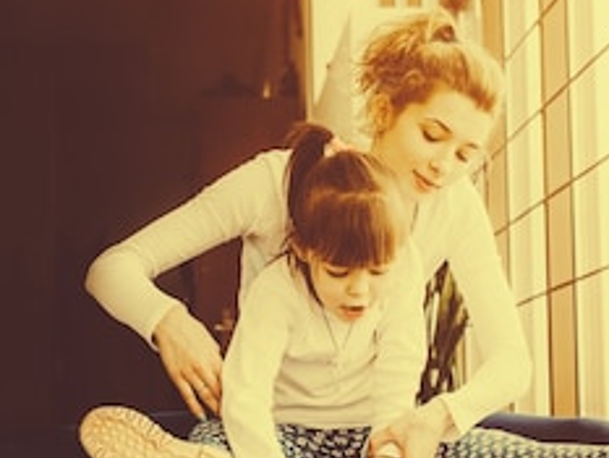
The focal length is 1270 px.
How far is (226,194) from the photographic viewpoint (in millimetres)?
1731

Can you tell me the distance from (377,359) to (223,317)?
1.71 meters

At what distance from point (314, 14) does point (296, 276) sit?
2.78 meters

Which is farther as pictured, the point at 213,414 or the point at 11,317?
the point at 11,317

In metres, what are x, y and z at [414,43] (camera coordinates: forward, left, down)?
(1.72, -0.14, -0.24)

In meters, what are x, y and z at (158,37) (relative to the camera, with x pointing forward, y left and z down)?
(5.81, 0.66, -0.85)

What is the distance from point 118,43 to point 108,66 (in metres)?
0.12

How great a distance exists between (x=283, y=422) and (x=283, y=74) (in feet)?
11.3

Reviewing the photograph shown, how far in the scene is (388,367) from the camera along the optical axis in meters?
1.61

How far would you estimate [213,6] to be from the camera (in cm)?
561

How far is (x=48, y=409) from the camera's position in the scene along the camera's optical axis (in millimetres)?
5340

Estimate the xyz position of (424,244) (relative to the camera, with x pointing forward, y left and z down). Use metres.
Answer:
(1.74, -0.16, 0.02)

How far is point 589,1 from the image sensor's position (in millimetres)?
2807

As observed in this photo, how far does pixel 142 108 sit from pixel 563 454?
170 inches

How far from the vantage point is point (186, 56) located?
19.3ft

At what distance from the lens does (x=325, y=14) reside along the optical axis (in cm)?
427

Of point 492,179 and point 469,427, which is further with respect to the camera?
point 492,179

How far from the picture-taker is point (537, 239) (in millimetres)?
3125

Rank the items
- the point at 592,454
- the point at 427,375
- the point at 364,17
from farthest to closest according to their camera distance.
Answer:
the point at 364,17
the point at 427,375
the point at 592,454

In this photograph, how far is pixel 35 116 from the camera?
18.7ft

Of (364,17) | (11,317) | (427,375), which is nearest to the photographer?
(427,375)

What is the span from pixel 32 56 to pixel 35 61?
3 cm

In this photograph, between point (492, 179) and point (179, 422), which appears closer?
point (179, 422)
